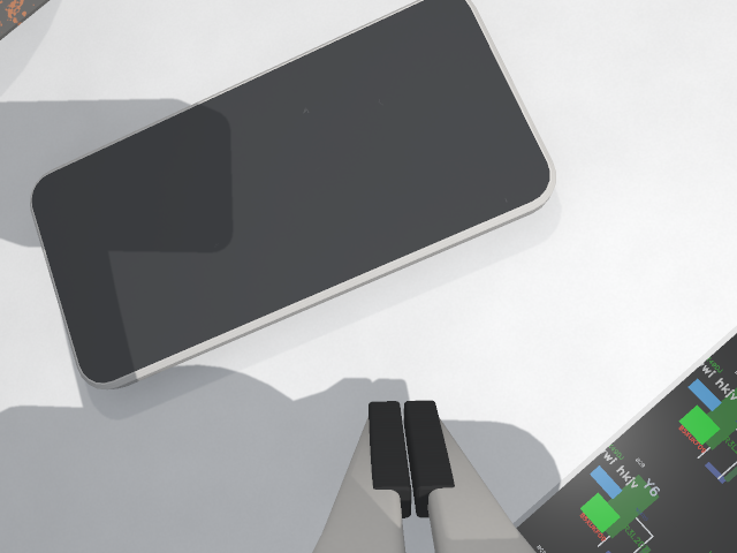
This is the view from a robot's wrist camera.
| range to the phone at <288, 191> (m) | 0.164 |
| camera depth of the point at <348, 108> (m) | 0.165 |
| nearest to cam (the point at <220, 67>|the point at <661, 328>) | point at <661, 328> |
